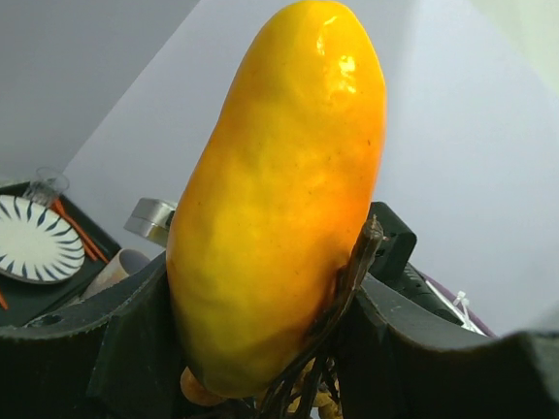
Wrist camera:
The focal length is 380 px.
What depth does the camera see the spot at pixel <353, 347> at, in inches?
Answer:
~3.8 in
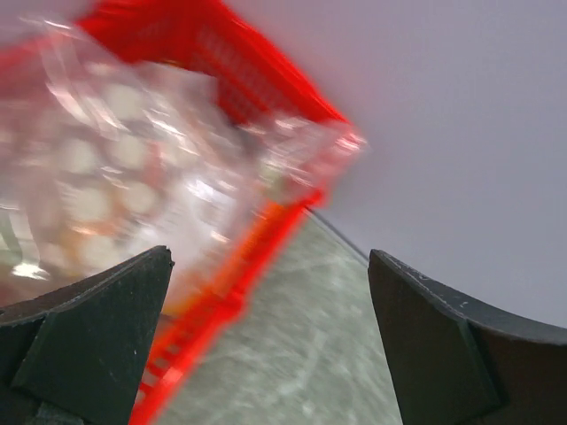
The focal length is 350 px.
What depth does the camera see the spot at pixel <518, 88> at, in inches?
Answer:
~14.7 in
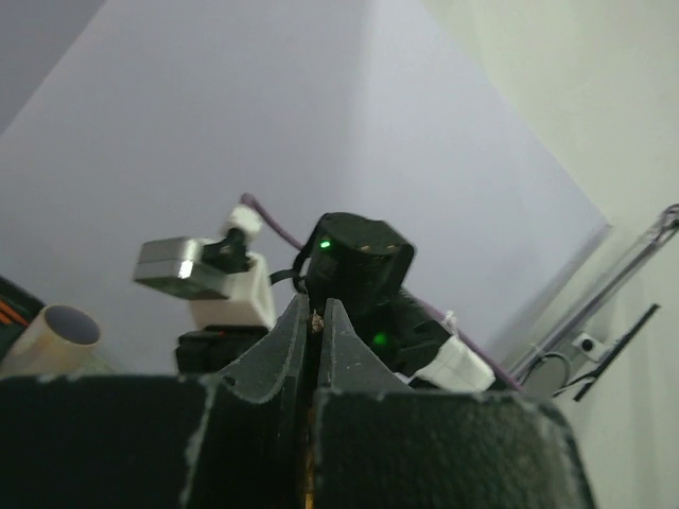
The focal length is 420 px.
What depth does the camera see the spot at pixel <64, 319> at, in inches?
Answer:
~23.5 in
